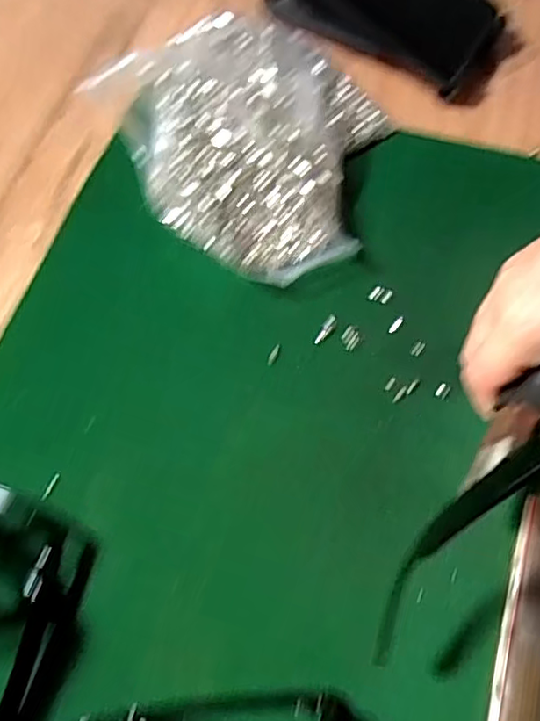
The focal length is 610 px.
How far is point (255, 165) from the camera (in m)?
0.326
